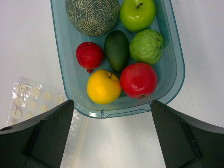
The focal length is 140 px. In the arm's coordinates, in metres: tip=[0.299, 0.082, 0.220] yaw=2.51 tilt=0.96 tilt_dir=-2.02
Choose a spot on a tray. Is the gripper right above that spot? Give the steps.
Tray: at (178, 69)
Going straight down, the gripper lands at: (131, 98)
Gap right in the image ≈ 0.095 m
Gap up in the image ≈ 0.057 m
Image right, in the arm's axes = (cos(yaw), sin(yaw)) = (cos(2.51), sin(2.51)) = (-0.807, 0.590)
Image up, in the arm's axes = (-sin(yaw), cos(yaw)) = (-0.590, -0.807)
Move = gap right × image right + gap up × image up = 0.095 × (-0.807, 0.590) + 0.057 × (-0.590, -0.807) = (-0.110, 0.010) m
Goal = tip + move = (0.299, 0.082) + (-0.110, 0.010) = (0.189, 0.092) m
Length of the move = √((-0.110)² + 0.010²) = 0.110 m
Lined up (within 0.02 m)? 0.110 ≥ 0.02, so no
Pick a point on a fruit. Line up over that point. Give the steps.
Fruit: at (104, 86)
Going straight down, the gripper lands at: (131, 98)
Gap right in the image ≈ -0.049 m
Gap up in the image ≈ 0.027 m
Image right, in the arm's axes = (cos(yaw), sin(yaw)) = (cos(2.51), sin(2.51)) = (-0.807, 0.590)
Image up, in the arm's axes = (-sin(yaw), cos(yaw)) = (-0.590, -0.807)
Move = gap right × image right + gap up × image up = -0.049 × (-0.807, 0.590) + 0.027 × (-0.590, -0.807) = (0.024, -0.051) m
Goal = tip + move = (0.299, 0.082) + (0.024, -0.051) = (0.323, 0.031) m
Length of the move = √(0.024² + (-0.051)²) = 0.056 m
Lined up before moving (within 0.02 m)? 0.056 ≥ 0.02, so no
